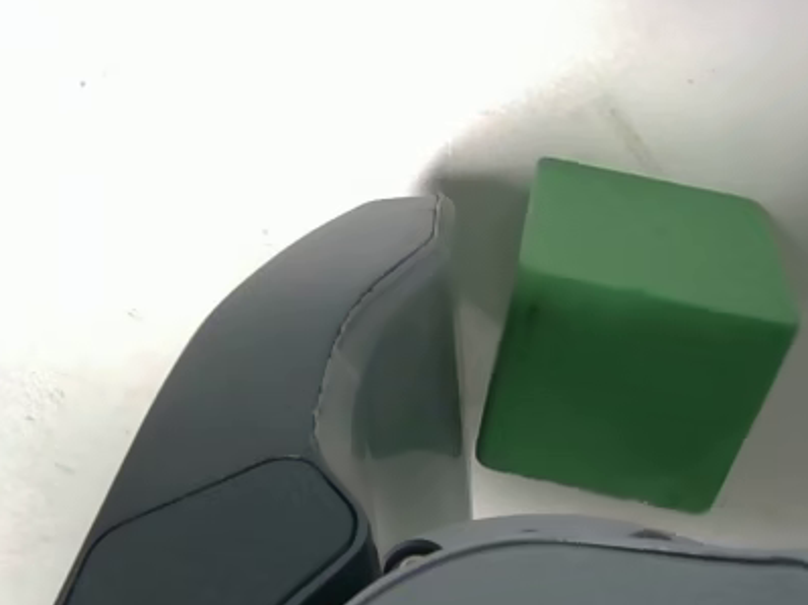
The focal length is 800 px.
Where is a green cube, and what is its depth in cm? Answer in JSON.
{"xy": [648, 331], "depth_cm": 11.2}
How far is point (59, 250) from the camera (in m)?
0.175
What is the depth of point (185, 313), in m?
0.178
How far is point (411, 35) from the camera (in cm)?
13.6
